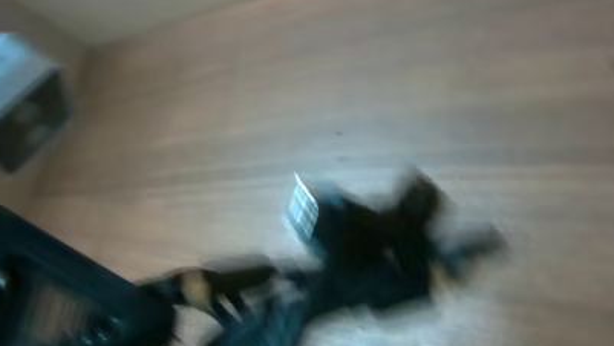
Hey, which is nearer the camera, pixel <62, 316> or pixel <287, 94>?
pixel <62, 316>

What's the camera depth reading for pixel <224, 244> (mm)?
513

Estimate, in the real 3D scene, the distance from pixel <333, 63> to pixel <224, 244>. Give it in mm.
216

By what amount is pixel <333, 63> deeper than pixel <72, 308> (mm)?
343

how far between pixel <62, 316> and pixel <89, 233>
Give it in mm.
560

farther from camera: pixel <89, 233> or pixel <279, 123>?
pixel <89, 233>

